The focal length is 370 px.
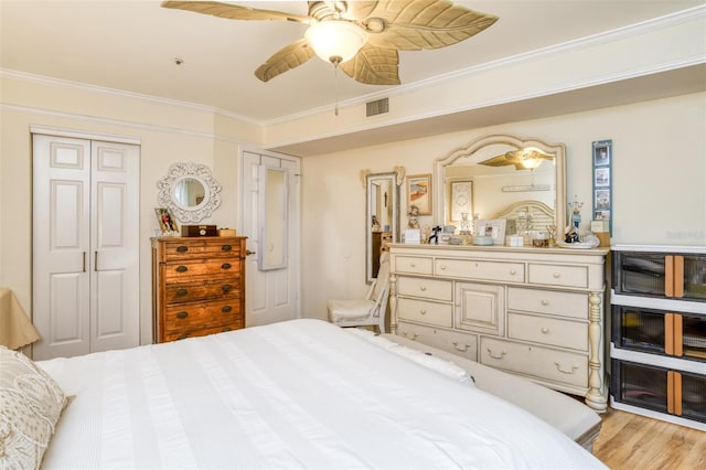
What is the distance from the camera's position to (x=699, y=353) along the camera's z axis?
7.81 ft

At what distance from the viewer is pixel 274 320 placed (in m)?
4.79

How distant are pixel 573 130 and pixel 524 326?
1.66 meters

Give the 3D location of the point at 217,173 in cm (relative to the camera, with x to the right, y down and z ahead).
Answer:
(-152, -69, 418)

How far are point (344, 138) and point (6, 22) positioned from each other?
2696 millimetres

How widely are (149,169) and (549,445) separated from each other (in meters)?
3.98

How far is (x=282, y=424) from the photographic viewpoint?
1.13 meters

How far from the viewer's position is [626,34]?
7.81ft

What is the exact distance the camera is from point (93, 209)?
3.50 m

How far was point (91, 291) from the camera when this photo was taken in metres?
3.50

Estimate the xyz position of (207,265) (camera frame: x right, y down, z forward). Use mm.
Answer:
(-1401, 293, 3584)

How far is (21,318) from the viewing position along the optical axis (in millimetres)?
3039

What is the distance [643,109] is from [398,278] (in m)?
2.35

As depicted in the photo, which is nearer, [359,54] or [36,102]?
[359,54]

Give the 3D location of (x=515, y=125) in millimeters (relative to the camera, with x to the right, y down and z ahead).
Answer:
(1470, -991, 3352)

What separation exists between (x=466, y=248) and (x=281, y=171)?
272 cm

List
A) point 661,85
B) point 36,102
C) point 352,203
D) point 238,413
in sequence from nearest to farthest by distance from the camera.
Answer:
point 238,413 → point 661,85 → point 36,102 → point 352,203

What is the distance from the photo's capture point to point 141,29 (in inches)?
96.3

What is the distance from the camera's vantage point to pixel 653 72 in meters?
2.30

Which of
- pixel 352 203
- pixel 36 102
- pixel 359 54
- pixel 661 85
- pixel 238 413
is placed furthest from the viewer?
pixel 352 203

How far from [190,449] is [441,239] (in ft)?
9.47

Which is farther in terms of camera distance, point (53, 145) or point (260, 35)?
point (53, 145)

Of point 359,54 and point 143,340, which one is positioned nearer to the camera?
point 359,54
